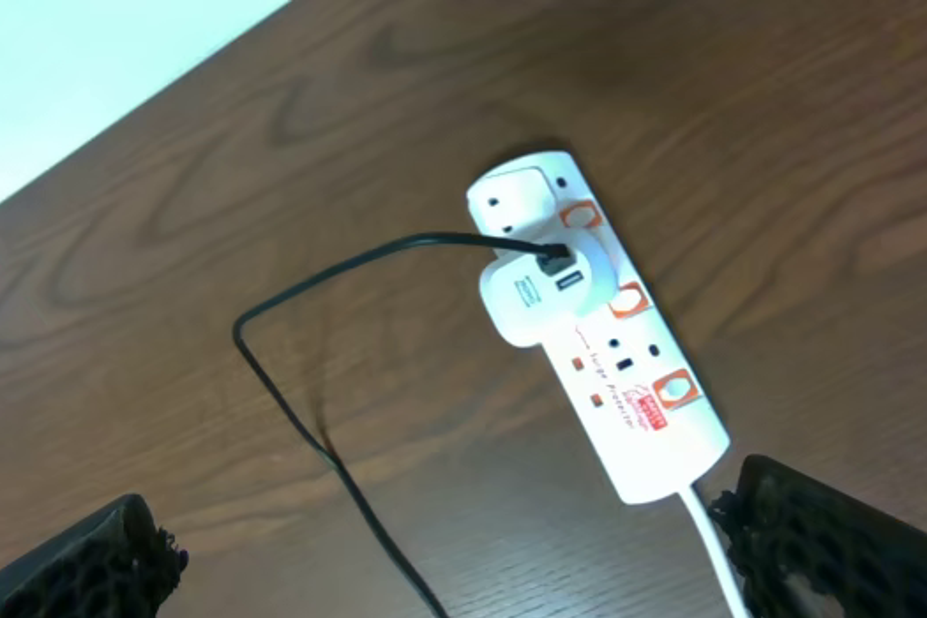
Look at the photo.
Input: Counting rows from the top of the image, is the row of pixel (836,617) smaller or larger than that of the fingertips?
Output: Larger.
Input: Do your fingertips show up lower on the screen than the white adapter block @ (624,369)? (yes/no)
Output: Yes.
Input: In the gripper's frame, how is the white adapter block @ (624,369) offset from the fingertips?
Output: Right by 10.8 centimetres, then down by 8.6 centimetres, then forward by 20.2 centimetres.
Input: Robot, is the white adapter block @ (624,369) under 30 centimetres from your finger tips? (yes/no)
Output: Yes.
